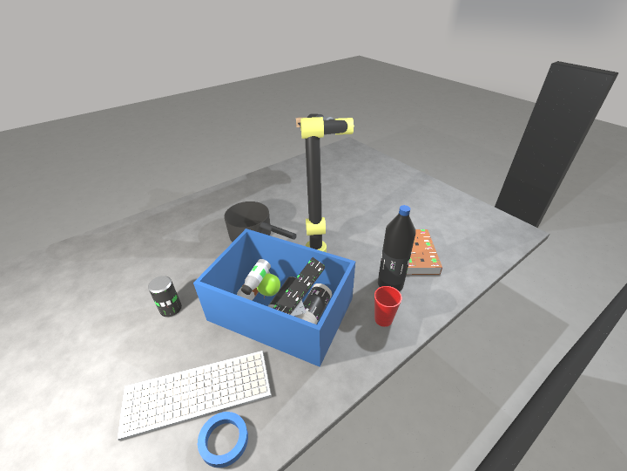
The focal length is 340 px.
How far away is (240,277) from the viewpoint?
115.4 centimetres

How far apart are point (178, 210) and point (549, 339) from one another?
6.238 feet

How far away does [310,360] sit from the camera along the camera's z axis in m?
0.929

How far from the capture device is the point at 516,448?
592 mm

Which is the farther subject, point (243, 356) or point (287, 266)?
point (287, 266)

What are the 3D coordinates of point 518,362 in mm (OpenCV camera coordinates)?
(981, 609, 1611)

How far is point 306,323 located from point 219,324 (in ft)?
1.098

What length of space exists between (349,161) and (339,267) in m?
0.941

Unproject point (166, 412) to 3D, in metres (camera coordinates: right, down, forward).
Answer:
(-0.355, 0.428, 0.829)

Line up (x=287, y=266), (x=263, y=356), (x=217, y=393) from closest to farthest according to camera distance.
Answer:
(x=217, y=393) → (x=263, y=356) → (x=287, y=266)

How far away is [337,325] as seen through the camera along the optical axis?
100.0 cm

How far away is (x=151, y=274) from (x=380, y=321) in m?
0.801

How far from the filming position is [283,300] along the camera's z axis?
944mm

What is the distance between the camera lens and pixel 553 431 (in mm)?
1375

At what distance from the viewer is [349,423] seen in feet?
4.649

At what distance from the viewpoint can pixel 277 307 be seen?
0.937 m

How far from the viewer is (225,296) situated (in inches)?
35.91

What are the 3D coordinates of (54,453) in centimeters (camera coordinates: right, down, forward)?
(-58.7, 49.5, 78.0)

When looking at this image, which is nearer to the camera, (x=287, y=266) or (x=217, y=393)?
(x=217, y=393)

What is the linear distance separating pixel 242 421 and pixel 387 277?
57.9 centimetres

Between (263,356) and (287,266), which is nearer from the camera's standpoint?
(263,356)

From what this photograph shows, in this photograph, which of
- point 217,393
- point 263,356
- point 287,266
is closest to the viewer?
point 217,393

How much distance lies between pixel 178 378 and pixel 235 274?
34.7 cm
